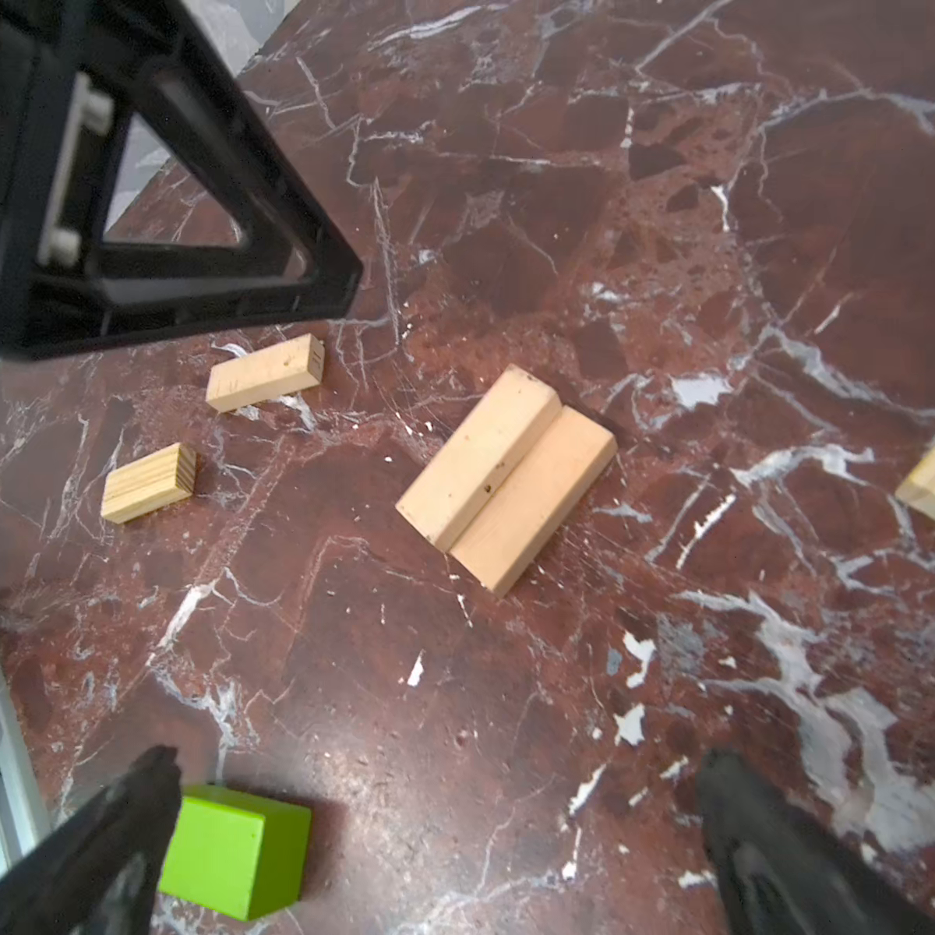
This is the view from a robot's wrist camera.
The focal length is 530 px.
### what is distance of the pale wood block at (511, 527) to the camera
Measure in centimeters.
Maybe 20.9 cm.

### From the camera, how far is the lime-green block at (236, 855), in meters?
0.188 m or so.

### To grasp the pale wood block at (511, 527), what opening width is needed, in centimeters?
It measures about 2.7 cm.

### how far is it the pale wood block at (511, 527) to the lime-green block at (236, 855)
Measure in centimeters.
My estimate is 14.9 cm.

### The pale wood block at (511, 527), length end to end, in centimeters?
Somewhere around 7.5 cm.

